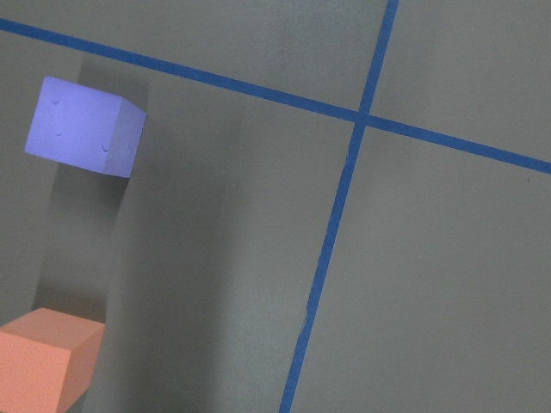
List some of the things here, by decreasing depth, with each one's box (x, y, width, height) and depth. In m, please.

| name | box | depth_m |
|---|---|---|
| purple cube | [25, 77, 121, 100] | 0.298 |
| orange cube | [0, 308, 105, 105] | 0.293 |

